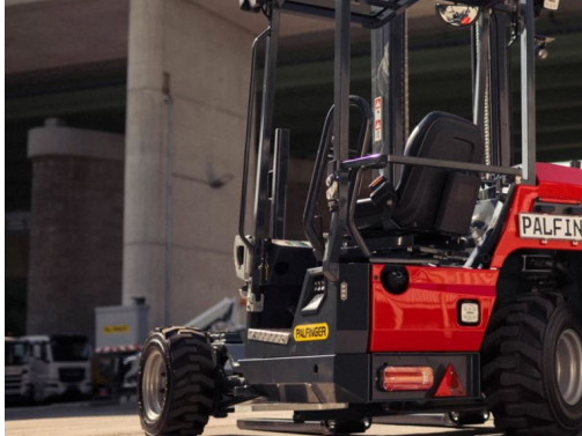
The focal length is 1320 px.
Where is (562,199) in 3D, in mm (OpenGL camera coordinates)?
(1699, 115, -8197)

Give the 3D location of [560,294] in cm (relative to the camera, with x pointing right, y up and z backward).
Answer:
(168, -48, -820)

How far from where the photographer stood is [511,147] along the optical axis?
8758 millimetres

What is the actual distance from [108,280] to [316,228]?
119ft

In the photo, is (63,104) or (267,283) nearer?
(267,283)

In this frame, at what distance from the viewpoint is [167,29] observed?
90.1 ft

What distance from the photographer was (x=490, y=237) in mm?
7850

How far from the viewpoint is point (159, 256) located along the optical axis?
28.2 m

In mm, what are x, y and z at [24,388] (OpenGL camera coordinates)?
(-5002, -3223, -26132)

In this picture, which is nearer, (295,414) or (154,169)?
(295,414)

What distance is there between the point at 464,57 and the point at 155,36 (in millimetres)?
6921

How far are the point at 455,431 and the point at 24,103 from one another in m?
31.8

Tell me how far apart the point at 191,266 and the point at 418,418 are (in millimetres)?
18965

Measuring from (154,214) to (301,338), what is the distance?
67.9 feet

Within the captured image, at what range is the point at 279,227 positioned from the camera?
9191mm

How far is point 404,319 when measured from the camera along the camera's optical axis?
7370 millimetres

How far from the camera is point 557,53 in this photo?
33565 mm

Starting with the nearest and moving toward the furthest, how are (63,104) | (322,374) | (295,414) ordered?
(322,374) → (295,414) → (63,104)

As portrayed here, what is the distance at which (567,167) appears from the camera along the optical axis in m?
8.45

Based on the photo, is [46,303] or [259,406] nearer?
[259,406]

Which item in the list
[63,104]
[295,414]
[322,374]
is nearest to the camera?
[322,374]

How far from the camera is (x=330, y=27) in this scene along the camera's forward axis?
9439 millimetres

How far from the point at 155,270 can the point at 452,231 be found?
20.2 meters
